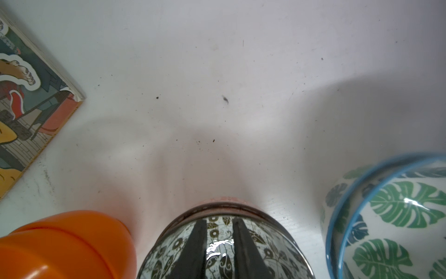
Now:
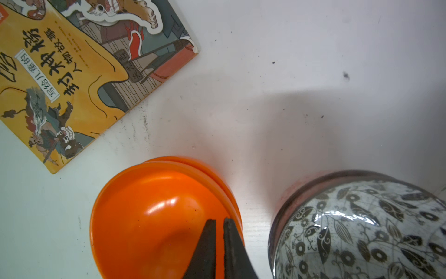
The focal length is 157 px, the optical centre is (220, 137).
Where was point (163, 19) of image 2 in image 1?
[39, 74]
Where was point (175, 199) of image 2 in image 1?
hidden
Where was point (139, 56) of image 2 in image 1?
[23, 113]
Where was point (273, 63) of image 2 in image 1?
[157, 98]
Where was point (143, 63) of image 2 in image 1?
[28, 120]
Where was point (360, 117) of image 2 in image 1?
[247, 136]
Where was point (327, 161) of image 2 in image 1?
[227, 182]
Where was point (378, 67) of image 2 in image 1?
[252, 86]
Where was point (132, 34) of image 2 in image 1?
[11, 94]
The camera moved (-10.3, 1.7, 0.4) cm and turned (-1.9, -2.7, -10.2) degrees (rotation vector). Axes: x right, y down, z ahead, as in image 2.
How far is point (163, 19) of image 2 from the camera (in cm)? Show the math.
Match in image 1: (39, 74)
Lens distortion: small, but non-square pixels can throw off triangulation
Depth ≈ 15.8 cm
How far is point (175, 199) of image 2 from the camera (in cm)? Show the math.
Match in image 1: hidden, so can't triangulate
Depth ≈ 14.4 cm
